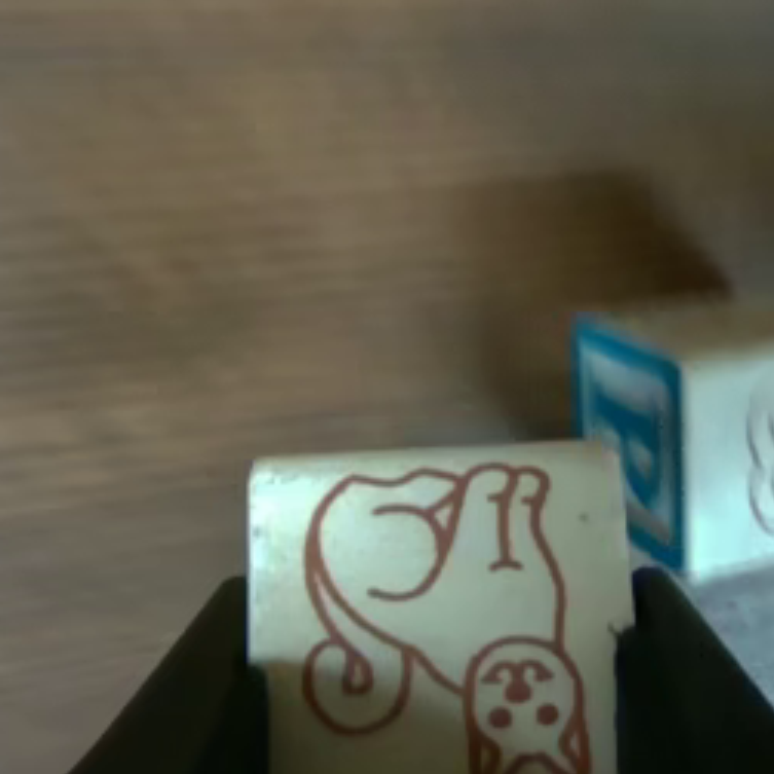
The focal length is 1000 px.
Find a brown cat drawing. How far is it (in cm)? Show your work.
Pixel: (430, 562)
Edges: (313, 648), (561, 618)
Apparent span = √((561 − 313)² + (648 − 618)²) = 250 px
True span ≈ 1.9 cm
Depth = focal length × true span / apparent span = 1000 × 1.9 / 250 = 7.6 cm
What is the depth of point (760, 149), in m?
0.156
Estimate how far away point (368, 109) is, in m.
0.134
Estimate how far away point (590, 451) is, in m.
0.081
